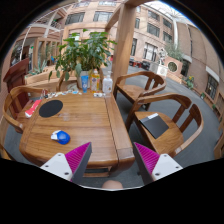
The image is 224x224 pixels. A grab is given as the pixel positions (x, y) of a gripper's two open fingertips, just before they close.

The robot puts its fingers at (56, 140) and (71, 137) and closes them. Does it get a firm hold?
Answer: No

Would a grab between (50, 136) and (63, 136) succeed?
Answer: No

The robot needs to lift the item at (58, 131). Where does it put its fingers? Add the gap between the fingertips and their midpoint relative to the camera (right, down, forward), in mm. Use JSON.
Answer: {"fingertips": [[56, 144], [65, 131]], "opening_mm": 89, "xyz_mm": [-253, 128, 366]}

